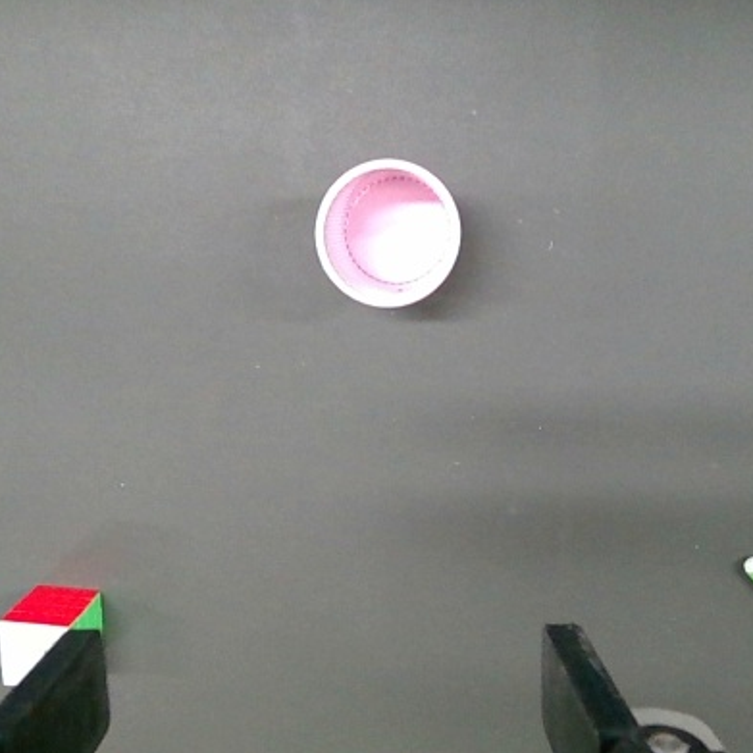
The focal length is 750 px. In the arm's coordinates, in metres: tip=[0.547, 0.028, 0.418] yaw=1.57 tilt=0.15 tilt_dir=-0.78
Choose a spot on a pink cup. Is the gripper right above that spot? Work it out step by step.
Pink cup: at (388, 233)
Where the gripper would land: (418, 367)
Error right in the image ≈ -0.020 m
Error up in the image ≈ 0.101 m
Image right, in the arm's axes = (cos(yaw), sin(yaw)) = (cos(1.57), sin(1.57)) = (0.001, 1.000)
Image up, in the arm's axes = (-sin(yaw), cos(yaw)) = (-1.000, 0.001)
Move = error right * image right + error up * image up = -0.020 * (0.001, 1.000) + 0.101 * (-1.000, 0.001) = (-0.101, -0.020) m
Goal = tip + move = (0.547, 0.028) + (-0.101, -0.020) = (0.446, 0.008) m
Distance to move = sqrt((-0.101)^2 + (-0.020)^2) = 0.103 m
Lined up (within 0.02 m)? 0.103 >= 0.02, so no
